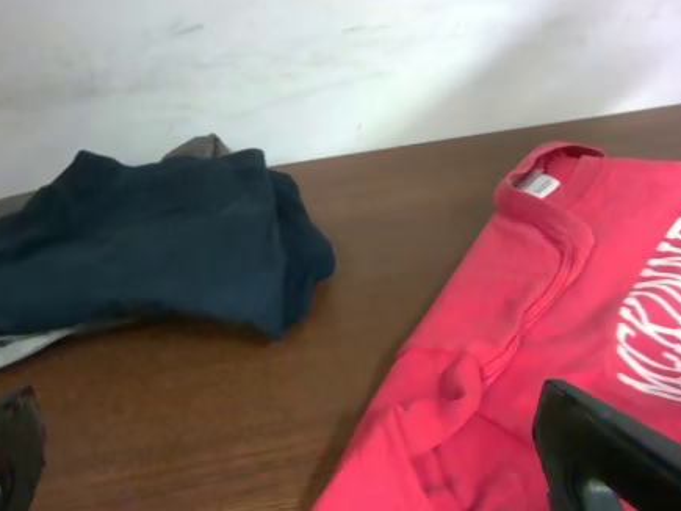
lateral correction for the navy garment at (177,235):
left by 9.2 centimetres
the cloth at (616,292) L/R of the jaws:
right
depth at the navy garment:
40.4 centimetres
gripper advance to level with the cloth at (616,292):
23.0 centimetres
